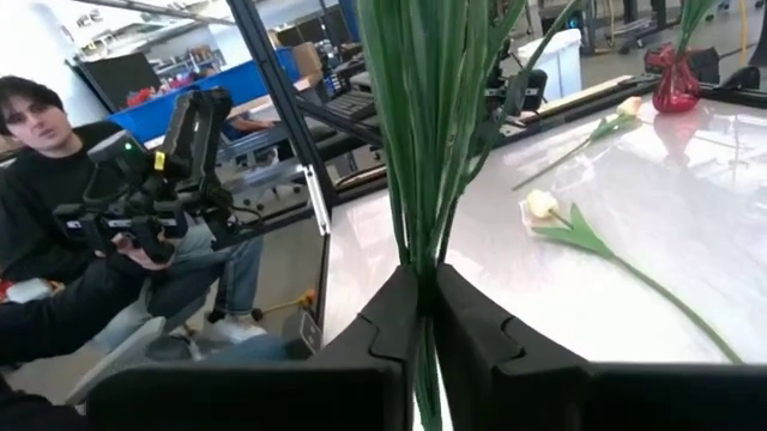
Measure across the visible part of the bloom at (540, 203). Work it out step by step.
True size ≈ 4.0 cm
Edges: (530, 193), (550, 213)
Size in the image = √((550 − 530)² + (213 − 193)²) = 28 px
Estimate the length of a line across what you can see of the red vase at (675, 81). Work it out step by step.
True size ≈ 6.2 cm
Edges: (661, 79), (698, 85)
Size in the image = √((698 − 661)² + (85 − 79)²) = 37 px
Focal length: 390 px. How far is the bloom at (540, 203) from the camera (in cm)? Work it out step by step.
Depth = focal length × true size / size in the image = 390 × 4.0 / 28 = 55.7 cm
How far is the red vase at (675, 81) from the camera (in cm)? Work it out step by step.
Depth = focal length × true size / size in the image = 390 × 6.2 / 37 = 65.4 cm
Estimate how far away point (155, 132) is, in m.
2.224
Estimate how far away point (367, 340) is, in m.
0.064
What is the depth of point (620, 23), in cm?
389.7
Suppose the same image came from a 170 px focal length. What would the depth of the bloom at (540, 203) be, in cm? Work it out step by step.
Depth = focal length × true size / size in the image = 170 × 4.0 / 28 = 24.3 cm
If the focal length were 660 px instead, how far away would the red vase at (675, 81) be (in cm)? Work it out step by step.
Depth = focal length × true size / size in the image = 660 × 6.2 / 37 = 110.6 cm
